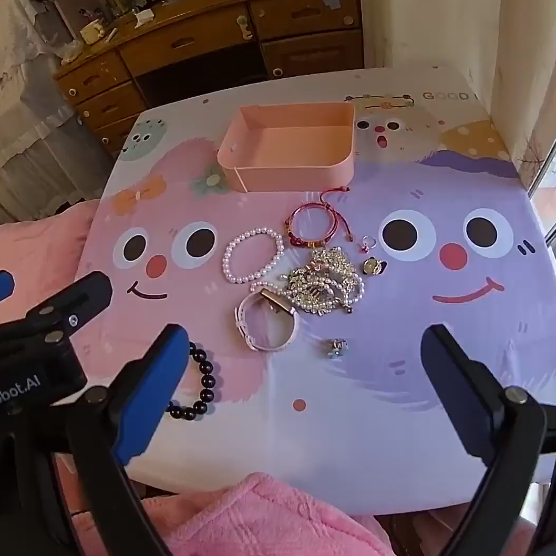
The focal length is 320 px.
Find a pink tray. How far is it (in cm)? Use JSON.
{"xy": [276, 147], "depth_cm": 45.8}
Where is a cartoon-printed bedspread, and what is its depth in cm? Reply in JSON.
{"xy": [357, 430], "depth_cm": 26.3}
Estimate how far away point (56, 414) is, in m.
0.061
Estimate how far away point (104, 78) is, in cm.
93.3
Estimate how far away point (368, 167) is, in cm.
41.3
